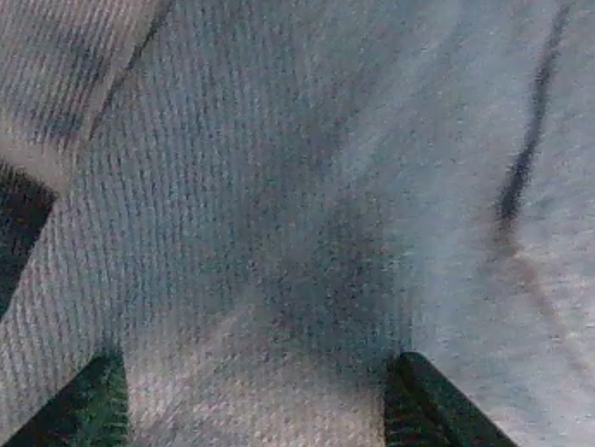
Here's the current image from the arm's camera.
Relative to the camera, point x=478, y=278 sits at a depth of 115 mm.
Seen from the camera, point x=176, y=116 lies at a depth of 104 mm.
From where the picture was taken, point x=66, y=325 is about 103 mm away.
